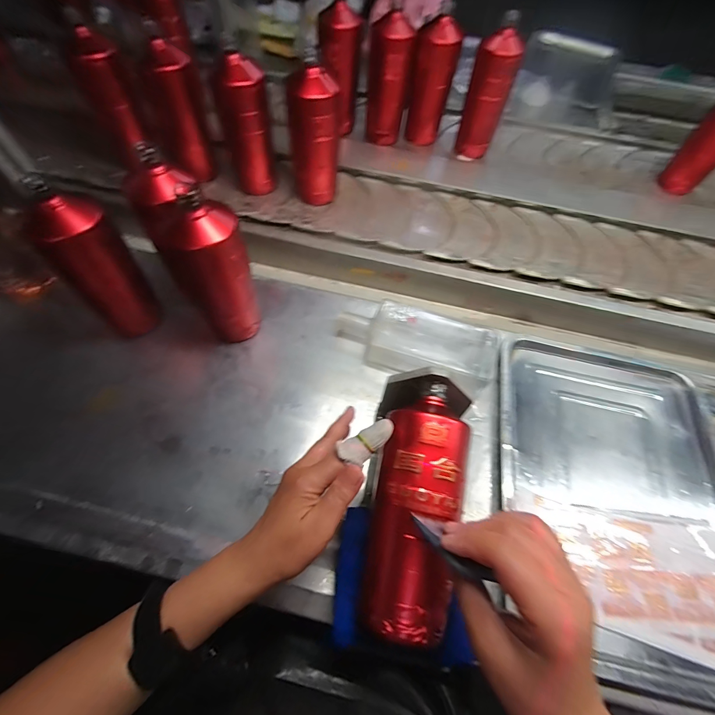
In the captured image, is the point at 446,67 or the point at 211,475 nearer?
the point at 211,475

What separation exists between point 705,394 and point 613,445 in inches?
6.75

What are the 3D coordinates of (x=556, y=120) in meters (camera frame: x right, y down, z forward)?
(0.472, -0.563, 0.809)

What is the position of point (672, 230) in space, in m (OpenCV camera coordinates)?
(0.597, -0.241, 0.646)

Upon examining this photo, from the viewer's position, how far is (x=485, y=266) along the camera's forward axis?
575mm

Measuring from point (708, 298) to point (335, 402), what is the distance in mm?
646

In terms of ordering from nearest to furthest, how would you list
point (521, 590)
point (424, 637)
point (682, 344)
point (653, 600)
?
1. point (521, 590)
2. point (424, 637)
3. point (653, 600)
4. point (682, 344)

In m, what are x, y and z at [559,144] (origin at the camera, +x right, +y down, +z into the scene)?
(0.464, -0.488, 0.782)

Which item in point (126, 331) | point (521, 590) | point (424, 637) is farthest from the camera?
point (126, 331)

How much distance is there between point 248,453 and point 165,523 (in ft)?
0.359

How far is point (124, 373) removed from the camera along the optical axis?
1.566 feet

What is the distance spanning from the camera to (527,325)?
1.959ft

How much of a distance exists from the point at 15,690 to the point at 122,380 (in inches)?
12.41

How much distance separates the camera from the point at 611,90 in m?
0.951

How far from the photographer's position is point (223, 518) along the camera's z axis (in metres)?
0.381

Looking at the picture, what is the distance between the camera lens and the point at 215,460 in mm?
412

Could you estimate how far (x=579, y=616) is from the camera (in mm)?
186

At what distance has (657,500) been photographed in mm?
426

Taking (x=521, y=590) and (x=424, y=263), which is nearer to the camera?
(x=521, y=590)

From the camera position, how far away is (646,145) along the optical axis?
772mm

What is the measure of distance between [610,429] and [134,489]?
61.5cm

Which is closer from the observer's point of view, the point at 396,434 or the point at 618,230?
the point at 396,434

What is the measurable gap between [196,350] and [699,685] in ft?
2.191
